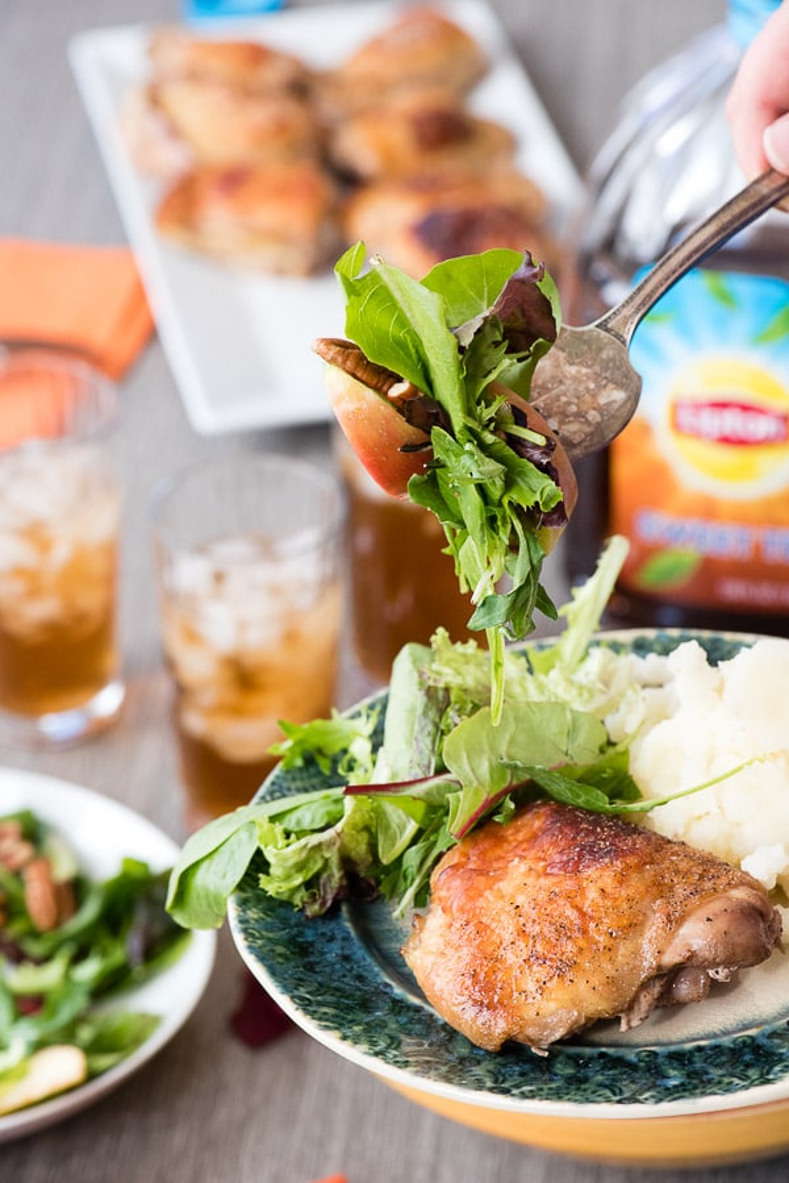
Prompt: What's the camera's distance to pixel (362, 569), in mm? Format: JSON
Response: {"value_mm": 1072}

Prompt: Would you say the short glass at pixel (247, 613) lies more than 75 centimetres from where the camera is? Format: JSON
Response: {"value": true}

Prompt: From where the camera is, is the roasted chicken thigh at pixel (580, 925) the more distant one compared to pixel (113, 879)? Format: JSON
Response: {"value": false}

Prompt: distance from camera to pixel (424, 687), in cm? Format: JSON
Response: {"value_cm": 74.5}

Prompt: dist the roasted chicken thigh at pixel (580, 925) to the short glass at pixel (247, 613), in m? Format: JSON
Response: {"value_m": 0.322}

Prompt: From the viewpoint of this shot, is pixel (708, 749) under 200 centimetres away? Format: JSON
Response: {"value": true}

